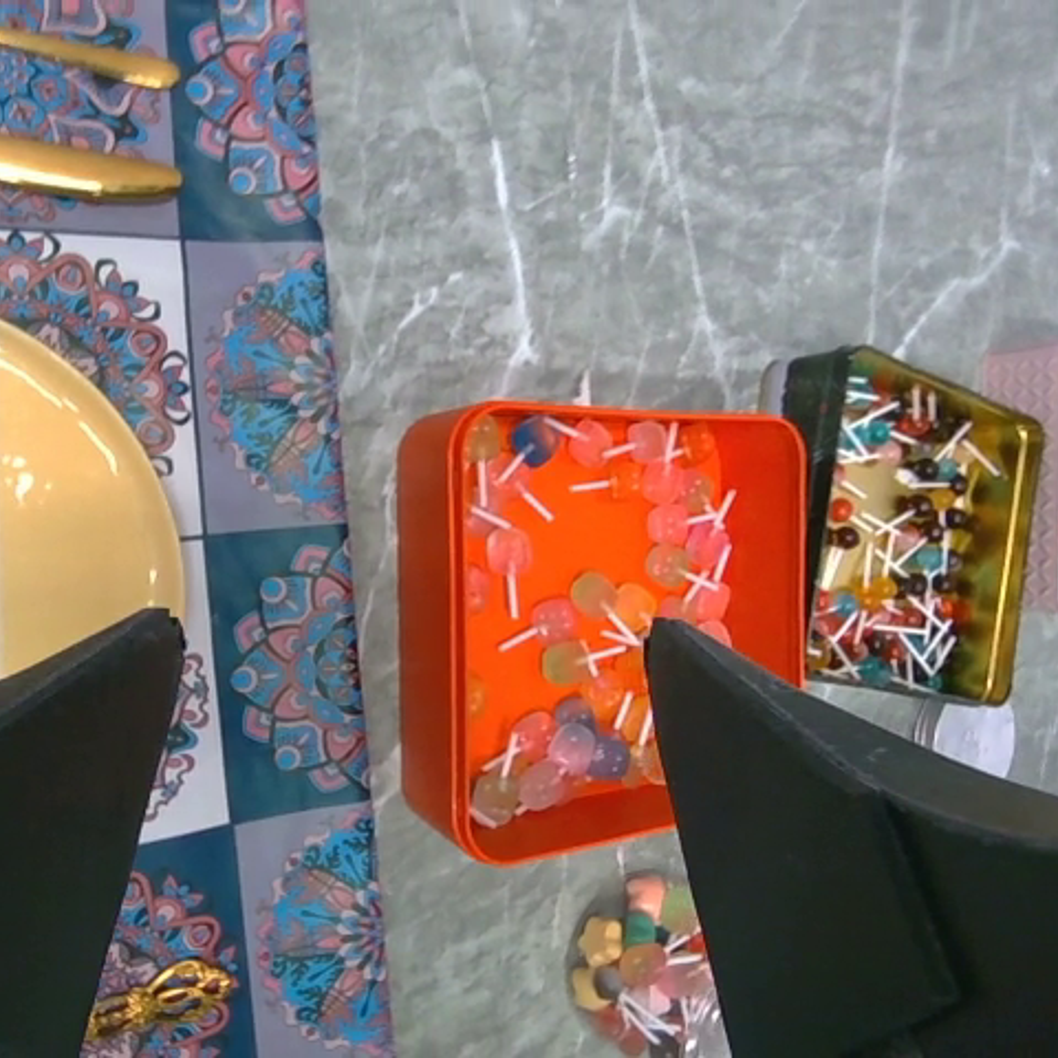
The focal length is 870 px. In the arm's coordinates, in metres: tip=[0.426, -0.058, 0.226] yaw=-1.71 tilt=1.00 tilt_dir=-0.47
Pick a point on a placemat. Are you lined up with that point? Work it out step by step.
Placemat: at (188, 303)
Where the gripper would land if it went straight down: (194, 594)
Offset right in the picture: about -0.006 m
Offset up in the picture: about 0.113 m
Picture right, in the arm's axes = (cos(yaw), sin(yaw)) = (cos(-1.71), sin(-1.71)) = (-0.139, -0.990)
Picture up, in the arm's axes = (-sin(yaw), cos(yaw)) = (0.990, -0.139)
Move = offset right * picture right + offset up * picture up = -0.006 * (-0.139, -0.990) + 0.113 * (0.990, -0.139) = (0.113, -0.010) m
Target = tip + move = (0.426, -0.058) + (0.113, -0.010) = (0.539, -0.068) m
Length of the move = sqrt(0.113^2 + (-0.010)^2) = 0.113 m
Lined up (within 0.02 m)? 0.113 >= 0.02, so no
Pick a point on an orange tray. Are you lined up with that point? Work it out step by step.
Orange tray: at (598, 530)
Where the gripper would land if it went straight down: (194, 594)
Offset right in the picture: about 0.189 m
Offset up in the picture: about 0.032 m
Picture right, in the arm's axes = (cos(yaw), sin(yaw)) = (cos(-1.71), sin(-1.71)) = (-0.139, -0.990)
Picture up, in the arm's axes = (-sin(yaw), cos(yaw)) = (0.990, -0.139)
Move = offset right * picture right + offset up * picture up = 0.189 * (-0.139, -0.990) + 0.032 * (0.990, -0.139) = (0.005, -0.192) m
Target = tip + move = (0.426, -0.058) + (0.005, -0.192) = (0.431, -0.250) m
Length of the move = sqrt(0.005^2 + (-0.192)^2) = 0.192 m
Lined up (within 0.02 m)? 0.192 >= 0.02, so no
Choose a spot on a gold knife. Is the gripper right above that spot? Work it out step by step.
Gold knife: at (31, 164)
Where the gripper would land if it went straight down: (194, 594)
Offset right in the picture: about -0.063 m
Offset up in the picture: about 0.154 m
Picture right, in the arm's axes = (cos(yaw), sin(yaw)) = (cos(-1.71), sin(-1.71)) = (-0.139, -0.990)
Picture up, in the arm's axes = (-sin(yaw), cos(yaw)) = (0.990, -0.139)
Move = offset right * picture right + offset up * picture up = -0.063 * (-0.139, -0.990) + 0.154 * (0.990, -0.139) = (0.161, 0.041) m
Target = tip + move = (0.426, -0.058) + (0.161, 0.041) = (0.587, -0.017) m
Length of the move = sqrt(0.161^2 + 0.041^2) = 0.166 m
Lined up (within 0.02 m)? 0.166 >= 0.02, so no
